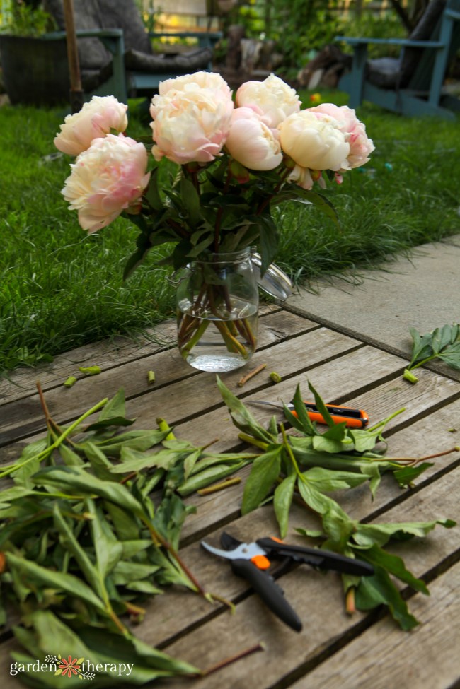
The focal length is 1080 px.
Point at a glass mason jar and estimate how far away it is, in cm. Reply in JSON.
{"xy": [218, 312], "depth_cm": 144.7}
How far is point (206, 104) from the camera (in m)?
1.24
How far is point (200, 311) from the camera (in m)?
1.45
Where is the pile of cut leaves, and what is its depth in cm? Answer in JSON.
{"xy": [328, 475], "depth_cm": 124.2}
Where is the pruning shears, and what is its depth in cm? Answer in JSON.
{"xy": [277, 550], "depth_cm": 114.2}
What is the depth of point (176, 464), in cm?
126.3
